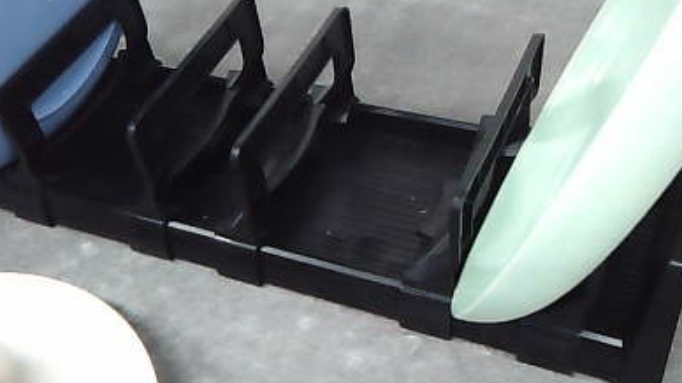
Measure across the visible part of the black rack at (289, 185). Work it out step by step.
Actual size ≈ 12.5 cm
Opposite edges: (281, 285), (352, 35)
Apparent size = √((352 − 281)² + (285 − 35)²) = 260 px
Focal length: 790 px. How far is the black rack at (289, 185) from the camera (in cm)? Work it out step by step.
Distance from the camera = focal length × actual size / apparent size = 790 × 12.5 / 260 = 38.0 cm
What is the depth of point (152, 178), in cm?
34.9
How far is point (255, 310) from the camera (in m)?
0.357
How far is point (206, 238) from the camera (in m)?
0.357
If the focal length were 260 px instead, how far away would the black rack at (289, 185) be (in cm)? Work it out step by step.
Distance from the camera = focal length × actual size / apparent size = 260 × 12.5 / 260 = 12.5 cm
